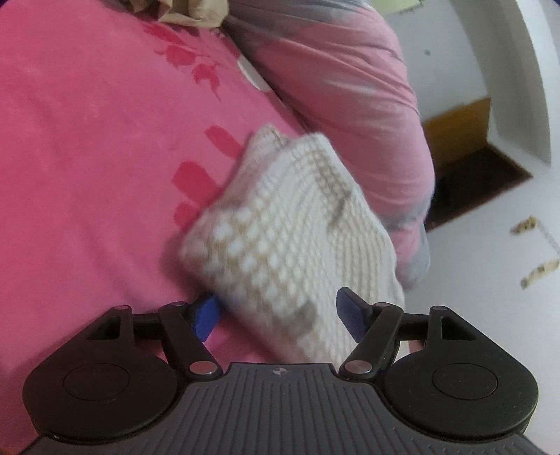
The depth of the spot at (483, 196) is one hundred eighty-five centimetres.
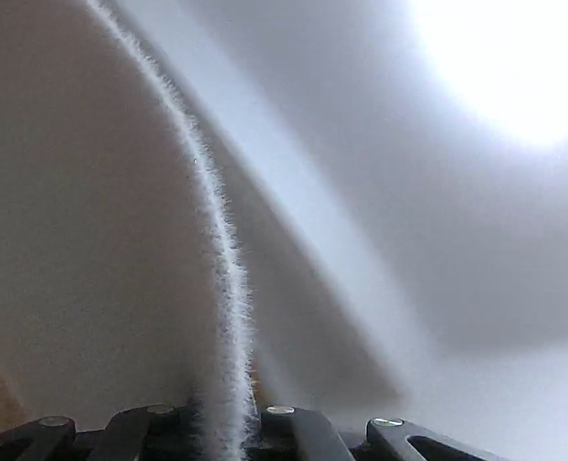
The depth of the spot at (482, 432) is one hundred eighty-two centimetres.
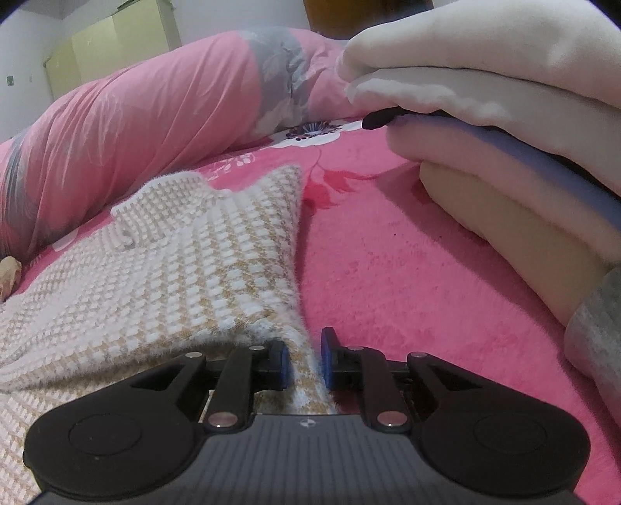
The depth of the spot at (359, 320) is seventeen centimetres.
